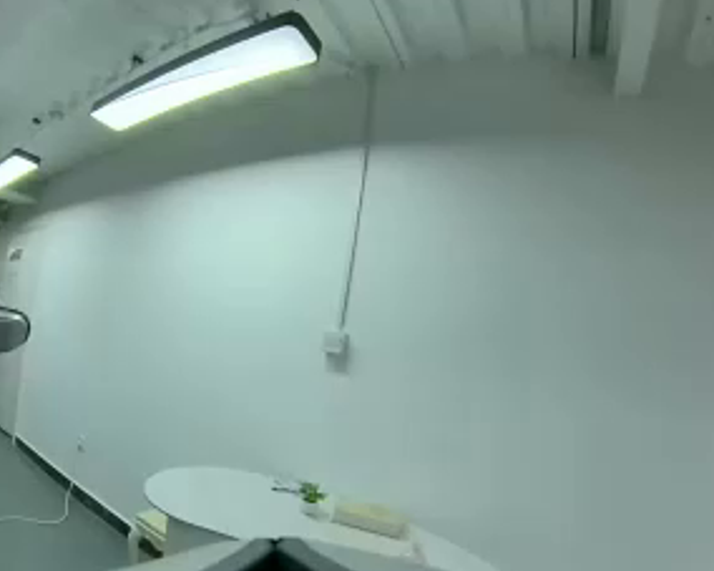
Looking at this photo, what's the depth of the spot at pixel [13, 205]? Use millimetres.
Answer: 3225
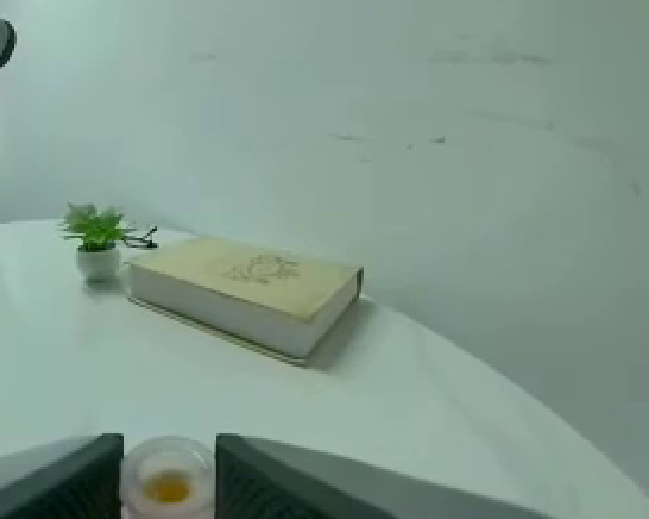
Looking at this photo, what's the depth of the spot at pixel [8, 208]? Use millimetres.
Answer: 1707
